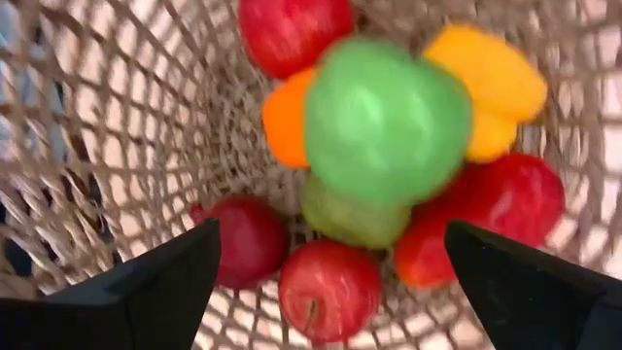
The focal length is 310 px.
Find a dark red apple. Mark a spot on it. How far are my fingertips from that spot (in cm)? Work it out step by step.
Where the fingertips would meet: at (338, 230), depth ≈ 10.9 cm
Dark red apple: at (290, 28), depth ≈ 19.8 cm
Ahead = object depth - fingertip depth = 19.8 - 10.9 = 8.9 cm
Right of the fingertips ≈ -2.2 cm
Down from the fingertips ≈ -11.3 cm
Total distance = √(ahead² + right² + down²) = √(8.9² + (-2.2)² + (-11.3)²) = 14.6 cm
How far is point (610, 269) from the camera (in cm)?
15.6
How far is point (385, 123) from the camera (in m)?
0.137
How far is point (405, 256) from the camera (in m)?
0.205
